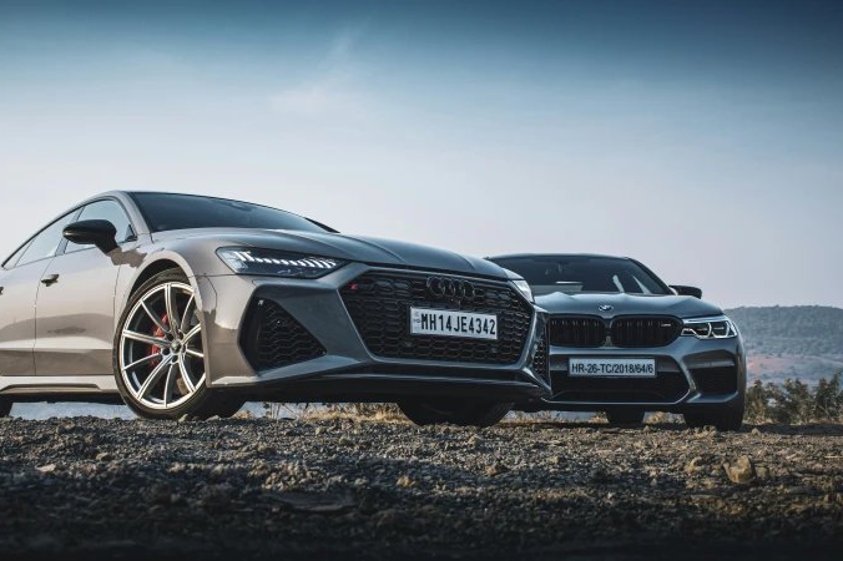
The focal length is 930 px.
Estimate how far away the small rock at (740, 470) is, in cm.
351.6
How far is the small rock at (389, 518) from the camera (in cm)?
253.5
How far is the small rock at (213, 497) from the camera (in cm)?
257.5
